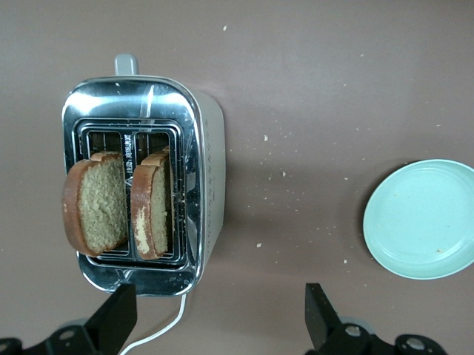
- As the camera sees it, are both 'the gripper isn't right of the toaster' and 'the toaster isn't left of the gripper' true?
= no
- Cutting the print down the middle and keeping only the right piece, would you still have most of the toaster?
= no
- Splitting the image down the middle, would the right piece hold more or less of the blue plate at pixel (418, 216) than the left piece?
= more
